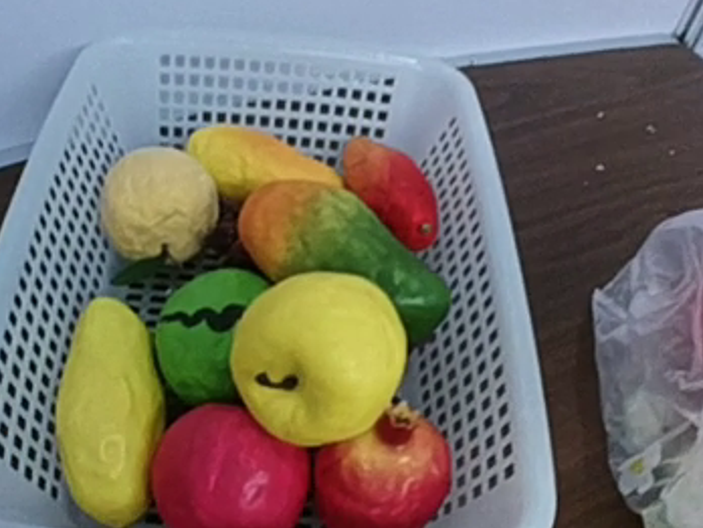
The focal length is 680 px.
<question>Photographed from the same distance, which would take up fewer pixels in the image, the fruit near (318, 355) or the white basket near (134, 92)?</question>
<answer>The fruit.</answer>
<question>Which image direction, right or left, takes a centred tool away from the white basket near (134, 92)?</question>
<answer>Right.</answer>
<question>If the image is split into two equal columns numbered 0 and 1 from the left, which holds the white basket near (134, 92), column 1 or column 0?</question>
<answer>Column 0.</answer>
